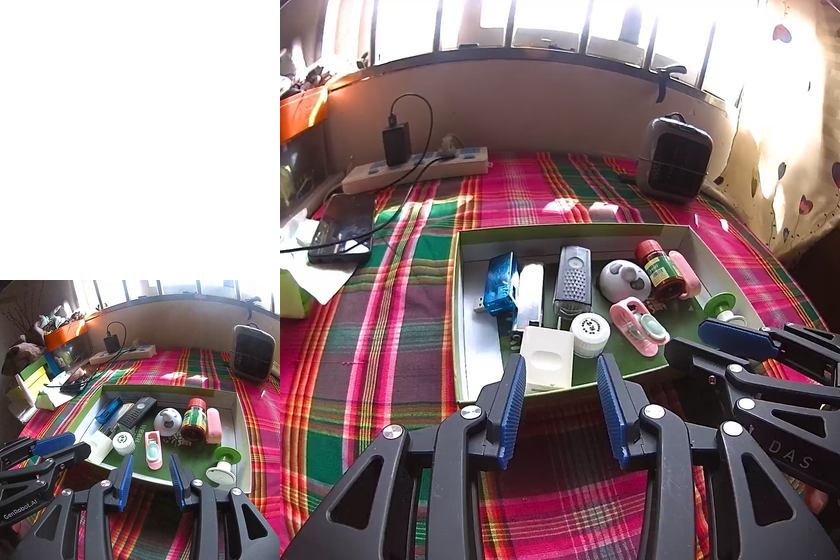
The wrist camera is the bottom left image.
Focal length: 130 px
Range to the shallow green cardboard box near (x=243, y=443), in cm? About 12.2 cm from the camera.
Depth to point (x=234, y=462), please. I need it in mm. Roughly 114 mm.
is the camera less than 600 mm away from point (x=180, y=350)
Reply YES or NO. YES
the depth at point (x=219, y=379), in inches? 10.0 in, roughly.
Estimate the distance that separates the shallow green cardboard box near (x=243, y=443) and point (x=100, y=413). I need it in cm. ~21.4 cm
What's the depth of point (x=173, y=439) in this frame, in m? Close to 0.174 m.
